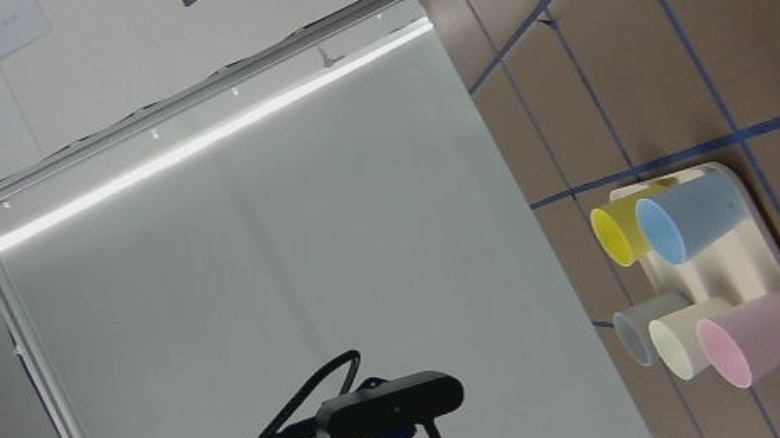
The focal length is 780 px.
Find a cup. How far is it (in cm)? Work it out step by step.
Location: (694, 213)
Edges: (648, 238), (738, 193)
Size in the image = sqrt((738 - 648)**2 + (238 - 193)**2) = 101 px
Actual size ~ 9.7 cm
Distance = focal length * actual size / size in the image = 780 * 9.7 / 101 = 74.9 cm
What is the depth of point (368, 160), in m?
2.52
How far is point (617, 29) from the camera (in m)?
0.83
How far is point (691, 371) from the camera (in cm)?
86.1
